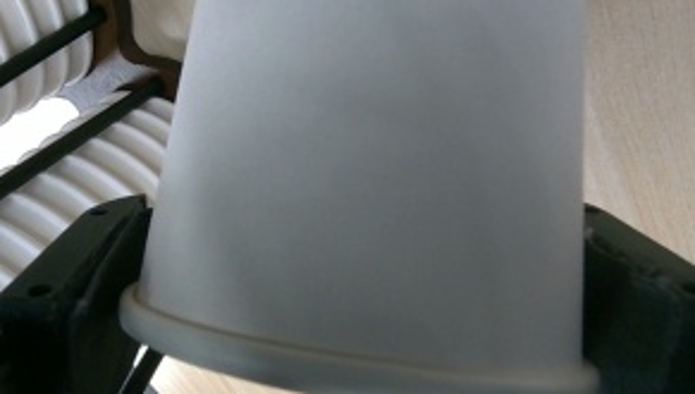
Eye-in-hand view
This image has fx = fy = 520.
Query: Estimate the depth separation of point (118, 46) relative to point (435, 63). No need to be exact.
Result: About 15 centimetres.
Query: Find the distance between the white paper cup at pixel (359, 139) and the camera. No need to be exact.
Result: About 6 centimetres.
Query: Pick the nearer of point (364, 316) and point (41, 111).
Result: Point (364, 316).
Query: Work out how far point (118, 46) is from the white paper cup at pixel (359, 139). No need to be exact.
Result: About 19 centimetres.
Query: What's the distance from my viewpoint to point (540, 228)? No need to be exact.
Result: About 7 centimetres.
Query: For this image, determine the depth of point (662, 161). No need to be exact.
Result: About 18 centimetres.
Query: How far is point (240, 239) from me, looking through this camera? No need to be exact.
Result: About 6 centimetres.
